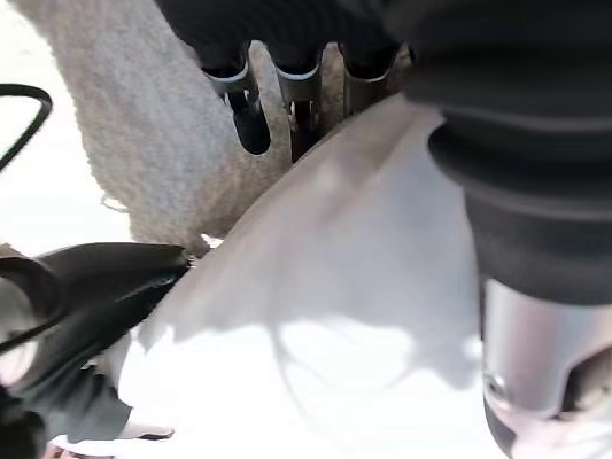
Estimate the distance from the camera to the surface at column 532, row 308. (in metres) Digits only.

0.069

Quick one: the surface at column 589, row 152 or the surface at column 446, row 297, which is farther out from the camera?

surface at column 446, row 297

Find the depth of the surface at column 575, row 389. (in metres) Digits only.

0.073

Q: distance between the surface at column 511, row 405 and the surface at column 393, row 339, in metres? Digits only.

0.031

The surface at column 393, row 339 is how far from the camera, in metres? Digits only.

0.098

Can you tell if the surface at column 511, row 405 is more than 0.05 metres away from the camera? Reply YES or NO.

YES

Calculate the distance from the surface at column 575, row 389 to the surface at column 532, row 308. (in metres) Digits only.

0.022

